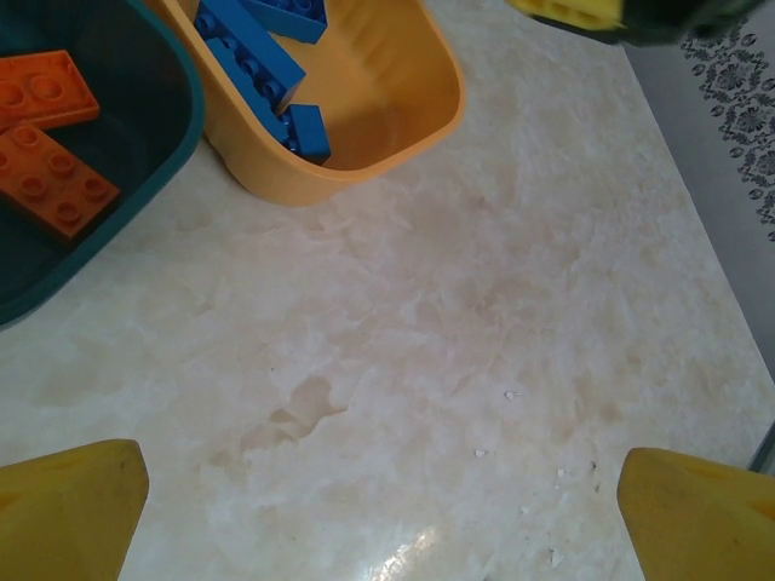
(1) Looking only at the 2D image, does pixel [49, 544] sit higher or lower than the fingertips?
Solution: lower
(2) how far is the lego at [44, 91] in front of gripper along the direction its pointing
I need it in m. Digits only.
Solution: 0.164
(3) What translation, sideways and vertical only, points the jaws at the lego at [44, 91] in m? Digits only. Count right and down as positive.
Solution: -0.156, -0.061
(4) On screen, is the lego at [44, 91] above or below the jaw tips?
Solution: above
